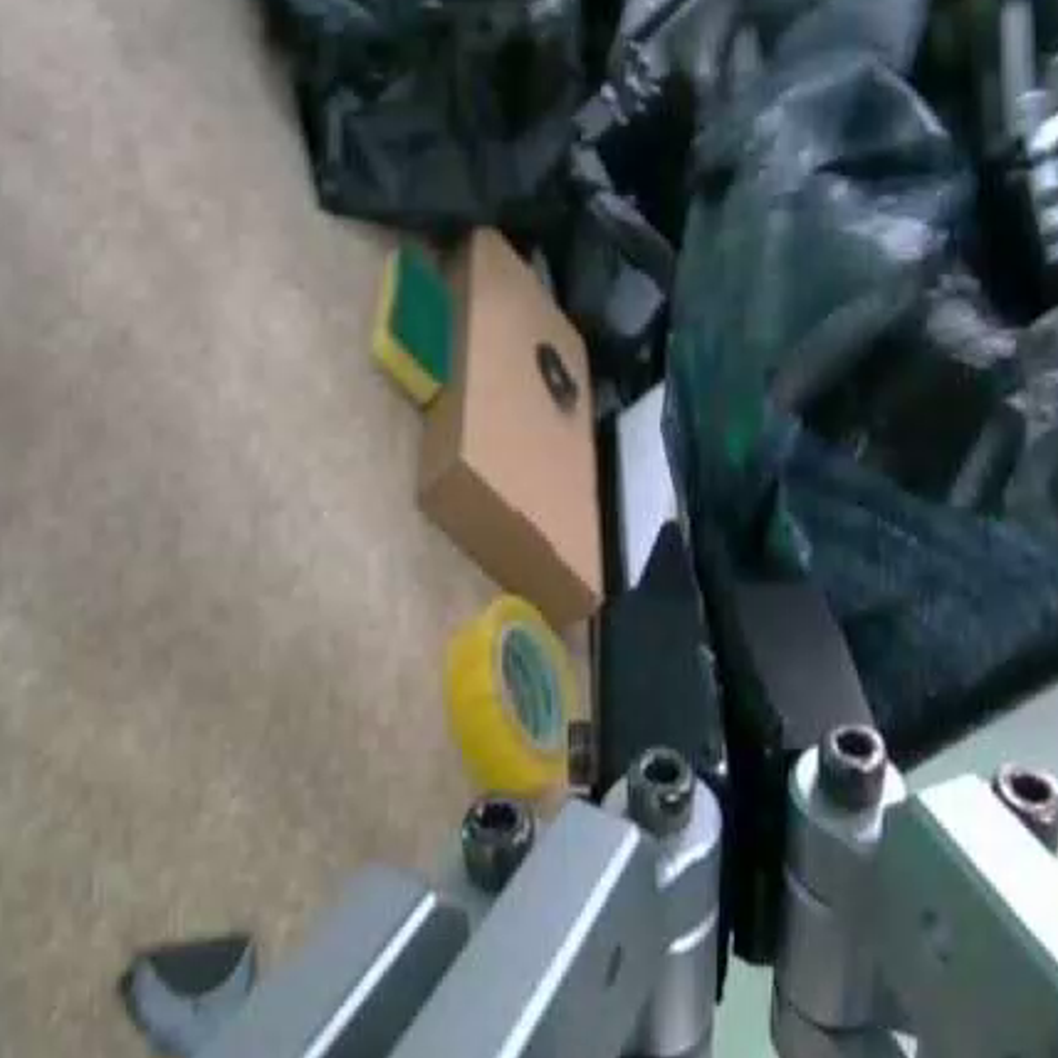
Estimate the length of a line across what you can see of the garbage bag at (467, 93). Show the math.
Actual size ≈ 29.2 cm
Endpoints: (297, 93), (584, 93)
Size in pixels = 584 - 297 = 287 px
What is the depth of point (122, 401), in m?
0.467
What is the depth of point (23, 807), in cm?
35.8
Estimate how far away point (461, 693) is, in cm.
62.2
